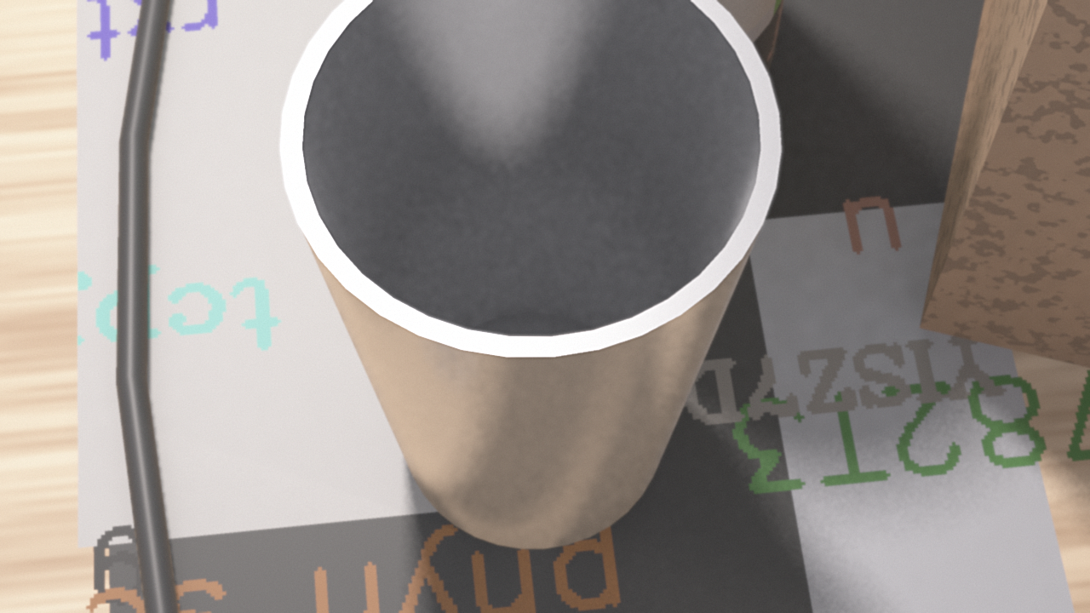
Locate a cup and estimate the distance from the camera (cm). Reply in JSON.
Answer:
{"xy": [531, 234], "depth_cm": 37.3}

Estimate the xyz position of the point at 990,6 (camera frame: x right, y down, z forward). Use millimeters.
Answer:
(94, -63, 413)

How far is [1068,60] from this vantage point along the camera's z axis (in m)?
0.310

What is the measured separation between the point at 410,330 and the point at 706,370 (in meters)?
0.129

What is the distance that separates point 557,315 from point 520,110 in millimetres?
66

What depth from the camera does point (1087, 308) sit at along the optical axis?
0.375 metres

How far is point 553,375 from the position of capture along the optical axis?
11.13 inches

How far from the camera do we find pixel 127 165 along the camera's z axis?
40.9 centimetres

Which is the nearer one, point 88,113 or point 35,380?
point 35,380

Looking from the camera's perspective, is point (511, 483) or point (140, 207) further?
point (140, 207)

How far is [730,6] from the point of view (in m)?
0.369

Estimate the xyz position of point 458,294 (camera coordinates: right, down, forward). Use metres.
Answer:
(-0.017, -0.002, 0.382)

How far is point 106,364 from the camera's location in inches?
15.55

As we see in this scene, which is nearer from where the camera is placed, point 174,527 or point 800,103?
point 174,527

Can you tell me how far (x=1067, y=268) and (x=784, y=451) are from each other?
65 millimetres

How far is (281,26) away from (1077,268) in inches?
7.04

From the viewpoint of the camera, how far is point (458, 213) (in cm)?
36.1

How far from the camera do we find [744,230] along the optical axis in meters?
0.284
